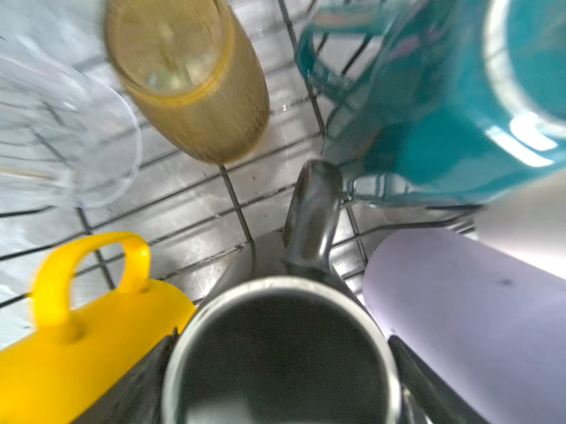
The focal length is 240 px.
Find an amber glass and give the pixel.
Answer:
(192,73)

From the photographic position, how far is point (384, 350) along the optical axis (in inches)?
2.72

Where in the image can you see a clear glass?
(30, 128)

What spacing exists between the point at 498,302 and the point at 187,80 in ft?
0.485

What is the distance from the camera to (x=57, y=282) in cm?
10.1

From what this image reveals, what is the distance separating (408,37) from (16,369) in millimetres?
174

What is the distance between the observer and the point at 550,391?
6.9 centimetres

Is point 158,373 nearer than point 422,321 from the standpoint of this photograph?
Yes

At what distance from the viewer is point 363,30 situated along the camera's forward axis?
0.093 metres

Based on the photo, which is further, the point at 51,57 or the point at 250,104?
the point at 51,57

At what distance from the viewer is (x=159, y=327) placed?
0.132m

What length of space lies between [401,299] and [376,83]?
0.106 m

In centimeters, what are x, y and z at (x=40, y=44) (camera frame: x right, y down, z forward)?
(-19.3, -12.5, 18.9)

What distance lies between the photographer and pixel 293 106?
0.641 ft

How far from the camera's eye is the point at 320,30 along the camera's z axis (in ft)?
0.361

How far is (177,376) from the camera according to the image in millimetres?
67

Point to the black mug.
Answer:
(279,349)

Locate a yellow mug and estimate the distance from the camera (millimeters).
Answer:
(66, 349), 95 millimeters

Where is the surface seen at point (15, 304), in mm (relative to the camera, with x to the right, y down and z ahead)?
(-227, 73, 198)

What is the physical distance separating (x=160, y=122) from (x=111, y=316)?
0.315 feet

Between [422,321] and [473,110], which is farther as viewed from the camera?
[422,321]
